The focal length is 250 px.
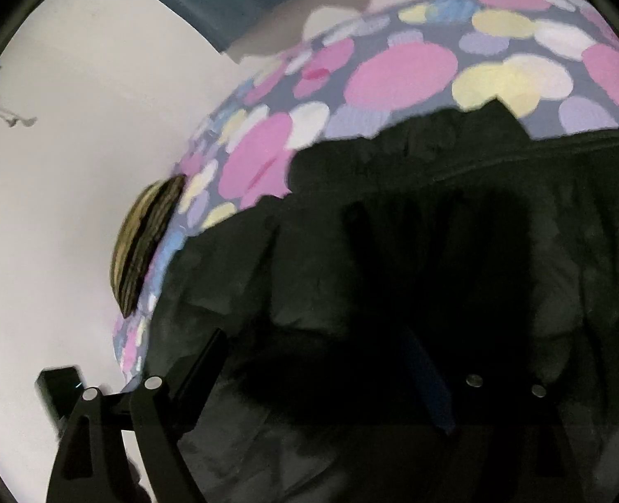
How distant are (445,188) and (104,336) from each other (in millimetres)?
1160

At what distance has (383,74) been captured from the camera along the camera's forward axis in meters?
0.25

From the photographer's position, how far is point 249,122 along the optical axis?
45.1 cm

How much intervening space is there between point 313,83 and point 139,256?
1.775ft

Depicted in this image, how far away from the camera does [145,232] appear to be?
21.30 inches

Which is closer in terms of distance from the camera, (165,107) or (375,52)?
(375,52)

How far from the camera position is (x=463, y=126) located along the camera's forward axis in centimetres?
16.0

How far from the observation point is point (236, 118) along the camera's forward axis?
0.52 metres

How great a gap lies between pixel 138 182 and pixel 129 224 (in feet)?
1.23

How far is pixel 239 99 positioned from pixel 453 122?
2.005 feet

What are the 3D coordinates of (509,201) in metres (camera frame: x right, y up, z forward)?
(0.119, 0.032, 0.115)

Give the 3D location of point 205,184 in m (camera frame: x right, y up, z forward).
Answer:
(-0.210, 0.138, 0.475)

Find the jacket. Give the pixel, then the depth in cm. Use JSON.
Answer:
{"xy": [434, 275], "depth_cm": 13.1}

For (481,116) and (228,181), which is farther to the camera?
(228,181)

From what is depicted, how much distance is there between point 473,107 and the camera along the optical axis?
0.548 ft

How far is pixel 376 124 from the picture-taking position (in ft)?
0.76

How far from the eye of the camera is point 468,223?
131 mm

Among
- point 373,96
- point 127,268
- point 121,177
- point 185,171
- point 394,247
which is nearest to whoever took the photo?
point 394,247
